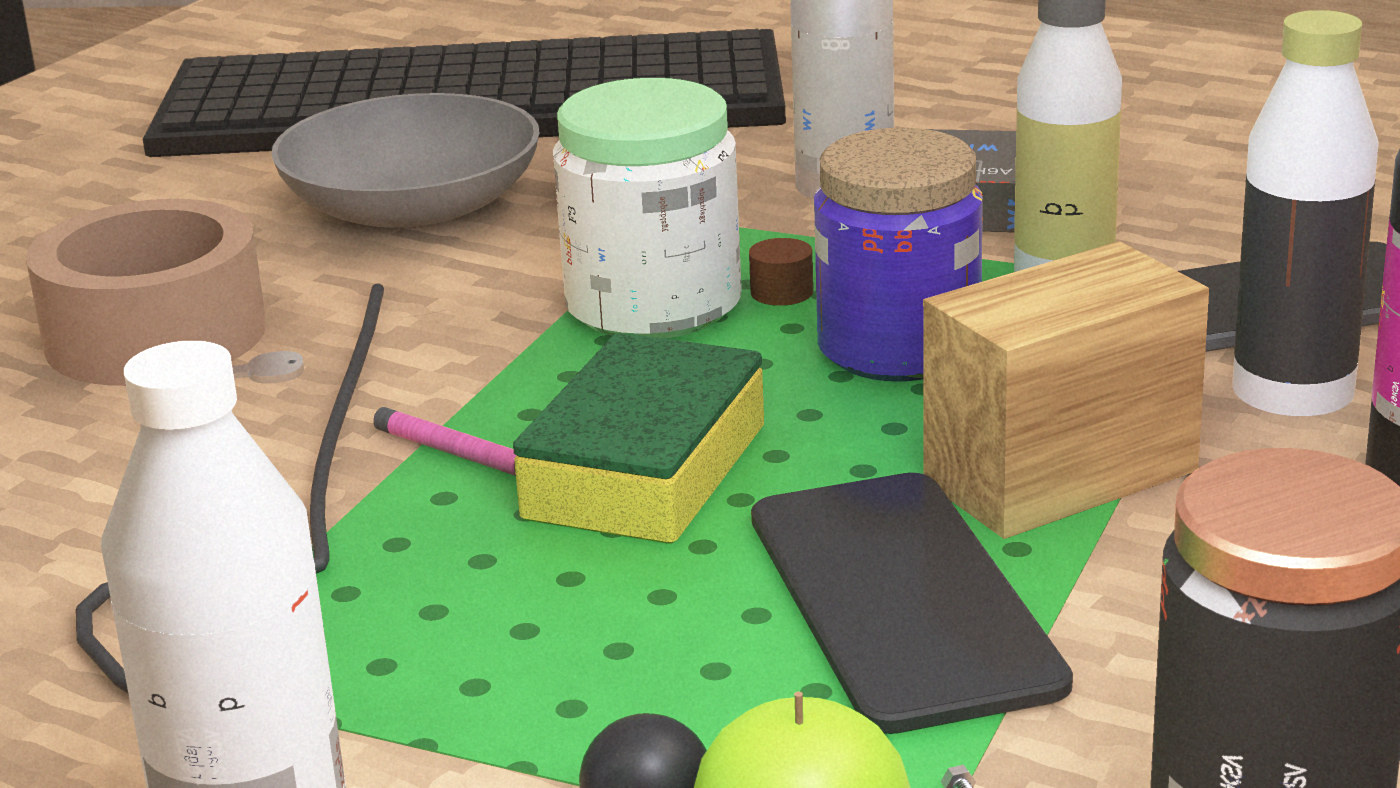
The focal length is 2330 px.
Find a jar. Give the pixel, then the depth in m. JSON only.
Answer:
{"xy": [647, 207], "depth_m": 1.032}

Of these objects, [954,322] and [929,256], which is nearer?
[954,322]

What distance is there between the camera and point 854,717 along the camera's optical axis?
27.63 inches

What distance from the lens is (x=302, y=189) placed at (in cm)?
117.2

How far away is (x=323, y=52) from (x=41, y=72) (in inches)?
7.34

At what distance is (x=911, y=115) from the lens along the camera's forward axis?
4.296 ft

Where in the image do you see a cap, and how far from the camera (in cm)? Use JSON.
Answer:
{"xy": [781, 271], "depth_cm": 108.6}

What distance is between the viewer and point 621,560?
2.946 ft

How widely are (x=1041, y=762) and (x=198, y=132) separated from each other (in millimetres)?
708

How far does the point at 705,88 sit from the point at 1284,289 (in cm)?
28.1

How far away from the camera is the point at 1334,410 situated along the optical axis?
97.9cm

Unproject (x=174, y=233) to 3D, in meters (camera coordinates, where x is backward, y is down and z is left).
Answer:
(-1.115, -0.077, 0.251)

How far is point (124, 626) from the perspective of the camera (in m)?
0.681

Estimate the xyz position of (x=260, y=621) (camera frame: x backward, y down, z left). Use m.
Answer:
(-0.675, 0.066, 0.127)

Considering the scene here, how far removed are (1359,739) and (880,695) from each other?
191mm

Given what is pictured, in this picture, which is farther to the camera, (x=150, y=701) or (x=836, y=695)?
(x=836, y=695)

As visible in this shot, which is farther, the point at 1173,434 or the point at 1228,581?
the point at 1173,434

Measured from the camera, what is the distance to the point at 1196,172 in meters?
1.217

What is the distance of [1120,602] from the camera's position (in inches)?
33.76
